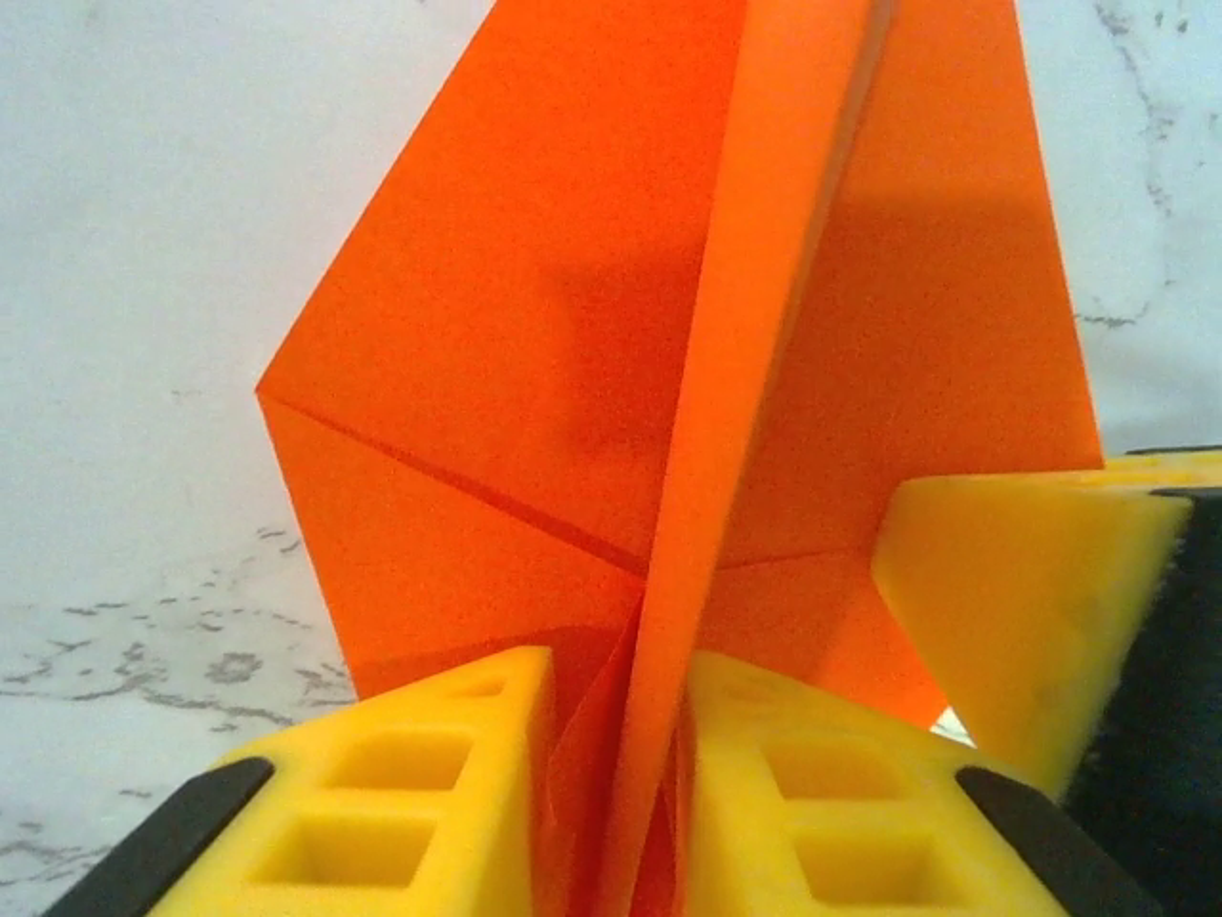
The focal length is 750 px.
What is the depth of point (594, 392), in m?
0.096
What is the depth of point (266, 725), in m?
0.094
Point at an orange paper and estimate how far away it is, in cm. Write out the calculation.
Pixel: (596, 230)
Endpoints: (297, 508), (1077, 356)
Size in pixels = √((1077 − 297)² + (508 − 356)²) = 795 px
Real size ≈ 10.2 cm
Depth = focal length × real size / size in pixels = 750 × 10.2 / 795 = 9.6 cm
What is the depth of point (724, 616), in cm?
9.7
